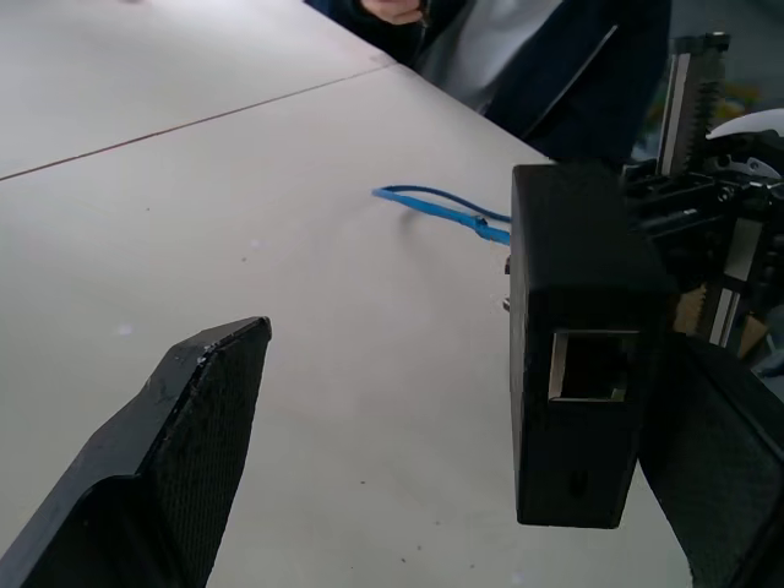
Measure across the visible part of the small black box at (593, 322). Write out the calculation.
True span ≈ 6.9 cm
Edge pixels: (593, 164), (593, 527)
Apparent span = 527 - 164 = 363 px
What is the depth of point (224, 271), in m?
0.254
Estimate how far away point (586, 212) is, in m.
0.083
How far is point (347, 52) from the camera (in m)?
0.618
